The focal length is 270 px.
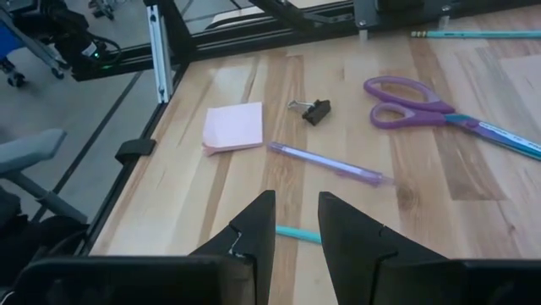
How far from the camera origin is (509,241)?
203 mm

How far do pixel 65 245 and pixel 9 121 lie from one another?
2962mm

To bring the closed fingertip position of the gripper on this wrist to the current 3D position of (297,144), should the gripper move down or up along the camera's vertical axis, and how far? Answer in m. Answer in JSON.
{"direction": "up", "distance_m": 0.030}

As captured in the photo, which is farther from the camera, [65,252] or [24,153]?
[24,153]

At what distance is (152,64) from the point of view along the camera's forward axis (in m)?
0.53

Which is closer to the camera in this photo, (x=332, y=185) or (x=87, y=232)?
(x=332, y=185)

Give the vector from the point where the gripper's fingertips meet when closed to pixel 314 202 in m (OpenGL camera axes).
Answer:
(0.032, -0.028, -0.156)

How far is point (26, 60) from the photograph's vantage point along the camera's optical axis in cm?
318.9

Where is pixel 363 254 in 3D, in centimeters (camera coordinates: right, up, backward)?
(2.2, -2.4, -6.6)

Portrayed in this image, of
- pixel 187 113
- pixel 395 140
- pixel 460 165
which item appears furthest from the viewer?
pixel 187 113

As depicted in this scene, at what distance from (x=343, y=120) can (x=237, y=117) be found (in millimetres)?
134

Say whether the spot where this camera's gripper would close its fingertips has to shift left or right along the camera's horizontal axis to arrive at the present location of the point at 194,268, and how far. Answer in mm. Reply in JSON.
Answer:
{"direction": "left", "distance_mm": 20}

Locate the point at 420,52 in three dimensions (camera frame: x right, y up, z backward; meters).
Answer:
(0.197, 0.133, -0.358)

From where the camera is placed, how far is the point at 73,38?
1.708ft

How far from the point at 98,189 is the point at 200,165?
1.52 metres

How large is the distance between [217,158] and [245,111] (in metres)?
0.07

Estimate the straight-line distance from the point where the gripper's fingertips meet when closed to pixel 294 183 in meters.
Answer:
0.18

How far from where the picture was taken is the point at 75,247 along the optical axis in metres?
0.31

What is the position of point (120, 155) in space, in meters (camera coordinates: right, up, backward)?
(-0.211, -0.002, -0.381)

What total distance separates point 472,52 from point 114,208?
0.48 meters

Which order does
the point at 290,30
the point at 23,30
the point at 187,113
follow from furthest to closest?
the point at 23,30, the point at 290,30, the point at 187,113

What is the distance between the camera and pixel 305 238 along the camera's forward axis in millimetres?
243

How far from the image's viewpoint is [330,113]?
0.33 m

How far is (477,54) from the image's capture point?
330 mm

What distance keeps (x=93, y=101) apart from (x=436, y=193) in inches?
101.88

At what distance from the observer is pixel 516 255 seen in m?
0.20

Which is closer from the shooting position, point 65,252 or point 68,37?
point 65,252
